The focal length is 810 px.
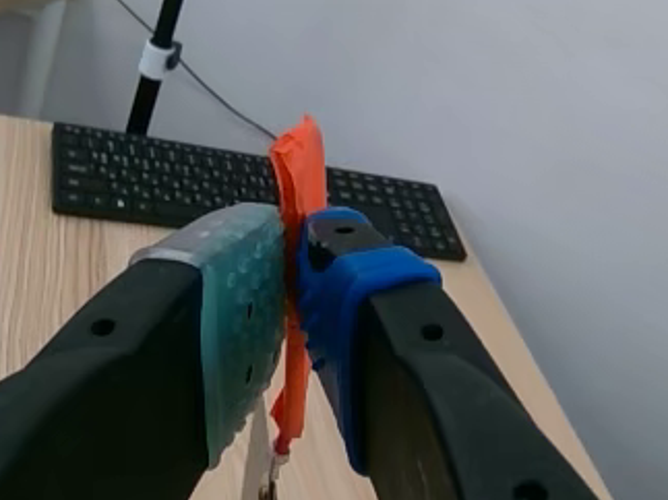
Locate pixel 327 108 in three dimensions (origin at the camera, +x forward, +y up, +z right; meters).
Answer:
(0.951, 0.167, -0.007)

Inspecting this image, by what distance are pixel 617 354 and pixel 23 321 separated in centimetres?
64.0

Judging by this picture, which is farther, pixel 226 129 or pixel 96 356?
pixel 226 129

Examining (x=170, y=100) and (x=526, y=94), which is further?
(x=170, y=100)

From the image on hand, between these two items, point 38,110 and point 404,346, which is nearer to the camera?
point 404,346

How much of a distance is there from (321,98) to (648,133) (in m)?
0.369

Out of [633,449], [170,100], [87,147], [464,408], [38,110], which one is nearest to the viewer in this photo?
[464,408]

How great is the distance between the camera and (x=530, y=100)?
2.752 ft

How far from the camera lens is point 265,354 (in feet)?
0.411

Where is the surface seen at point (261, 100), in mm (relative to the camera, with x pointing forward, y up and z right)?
(986, 183, -88)

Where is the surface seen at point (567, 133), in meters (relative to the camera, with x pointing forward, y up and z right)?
(0.837, 0.123, 0.245)

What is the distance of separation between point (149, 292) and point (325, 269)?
0.026m

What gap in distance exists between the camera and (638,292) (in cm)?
87.4

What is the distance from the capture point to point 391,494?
0.094 meters

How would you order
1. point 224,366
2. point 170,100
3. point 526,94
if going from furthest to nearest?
point 170,100, point 526,94, point 224,366

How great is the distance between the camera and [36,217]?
2.184 ft

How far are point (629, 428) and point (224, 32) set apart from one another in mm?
673

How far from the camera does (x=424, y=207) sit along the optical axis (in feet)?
2.861

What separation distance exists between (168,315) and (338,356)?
0.025 metres

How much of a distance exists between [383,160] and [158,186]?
1.022 ft

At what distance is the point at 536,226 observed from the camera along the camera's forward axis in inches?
35.18

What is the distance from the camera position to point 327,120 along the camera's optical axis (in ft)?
3.148

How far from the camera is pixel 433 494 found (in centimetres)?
7.5
